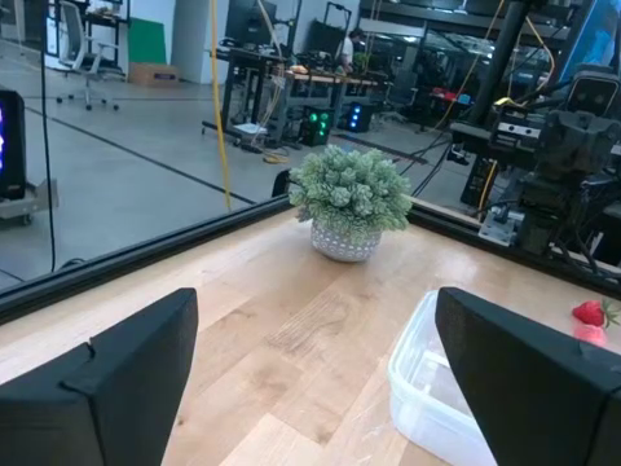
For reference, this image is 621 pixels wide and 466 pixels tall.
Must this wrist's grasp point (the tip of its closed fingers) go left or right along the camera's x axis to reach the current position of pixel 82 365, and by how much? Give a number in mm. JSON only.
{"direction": "left", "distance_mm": 39}

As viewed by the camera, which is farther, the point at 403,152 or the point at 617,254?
the point at 403,152

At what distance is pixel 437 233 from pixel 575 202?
0.669ft

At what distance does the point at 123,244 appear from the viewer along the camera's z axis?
1.939 meters

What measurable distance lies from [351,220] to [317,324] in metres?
0.141

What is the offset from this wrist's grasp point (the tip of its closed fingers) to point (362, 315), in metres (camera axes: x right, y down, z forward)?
(0.052, 0.068, 0.340)

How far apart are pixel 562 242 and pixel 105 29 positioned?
225.87 inches

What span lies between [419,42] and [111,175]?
382.0 cm

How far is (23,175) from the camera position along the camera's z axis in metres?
1.898

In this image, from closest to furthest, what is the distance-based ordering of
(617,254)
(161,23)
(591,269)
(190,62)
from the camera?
1. (591,269)
2. (617,254)
3. (161,23)
4. (190,62)

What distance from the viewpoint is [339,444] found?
290mm

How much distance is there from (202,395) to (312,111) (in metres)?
4.363

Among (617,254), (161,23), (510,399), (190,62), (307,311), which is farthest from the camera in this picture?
(190,62)

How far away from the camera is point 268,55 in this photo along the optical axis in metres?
4.099

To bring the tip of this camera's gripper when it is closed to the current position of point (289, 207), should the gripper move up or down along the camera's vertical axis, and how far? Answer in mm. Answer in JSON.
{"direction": "up", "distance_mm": 62}

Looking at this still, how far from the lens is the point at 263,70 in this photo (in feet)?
13.696

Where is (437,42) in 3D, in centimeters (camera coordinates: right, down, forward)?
(146.3, -220.6, 493.8)

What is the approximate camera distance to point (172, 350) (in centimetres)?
8.6

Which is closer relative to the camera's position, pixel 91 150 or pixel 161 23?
pixel 91 150

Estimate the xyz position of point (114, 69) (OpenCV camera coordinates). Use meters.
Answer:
(-2.356, -1.966, 4.871)

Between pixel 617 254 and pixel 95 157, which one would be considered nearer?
pixel 617 254

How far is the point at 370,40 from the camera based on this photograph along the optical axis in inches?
184.66

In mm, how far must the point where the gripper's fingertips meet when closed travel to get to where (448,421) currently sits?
216

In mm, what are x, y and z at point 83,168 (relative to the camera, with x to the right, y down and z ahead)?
(-1520, -429, 2698)

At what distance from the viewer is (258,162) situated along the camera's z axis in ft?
12.488

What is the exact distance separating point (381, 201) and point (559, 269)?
0.368 metres

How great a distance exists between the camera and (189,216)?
2385mm
